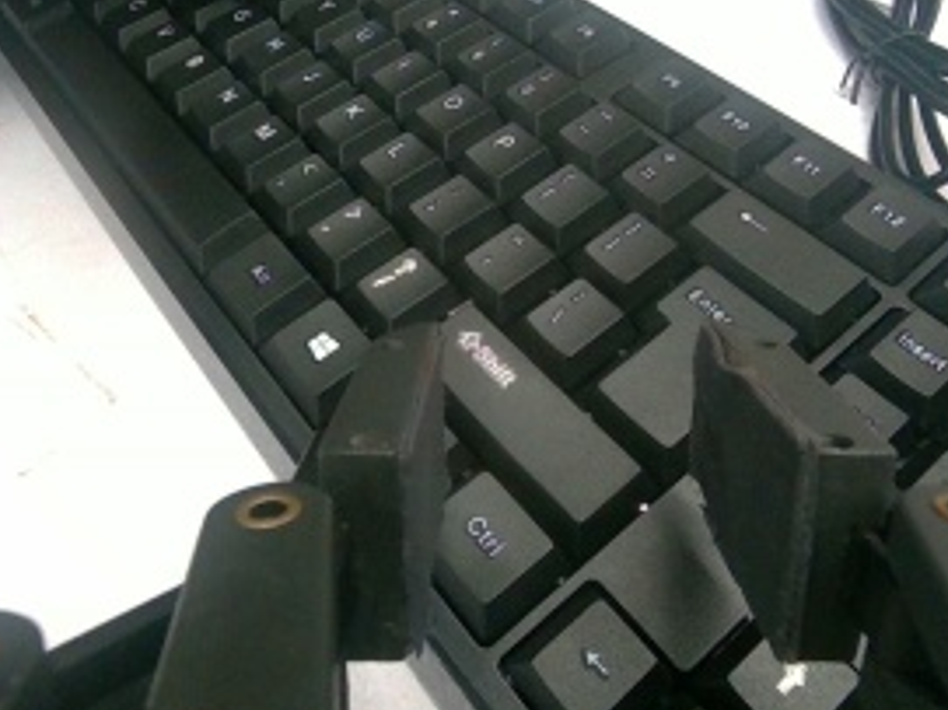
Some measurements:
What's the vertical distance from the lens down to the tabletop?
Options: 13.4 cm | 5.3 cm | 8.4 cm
13.4 cm

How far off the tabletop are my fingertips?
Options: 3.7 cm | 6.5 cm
3.7 cm

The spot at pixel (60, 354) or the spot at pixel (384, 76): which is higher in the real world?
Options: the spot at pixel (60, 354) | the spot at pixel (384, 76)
the spot at pixel (384, 76)

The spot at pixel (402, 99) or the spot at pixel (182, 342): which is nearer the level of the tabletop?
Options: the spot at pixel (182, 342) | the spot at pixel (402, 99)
the spot at pixel (182, 342)

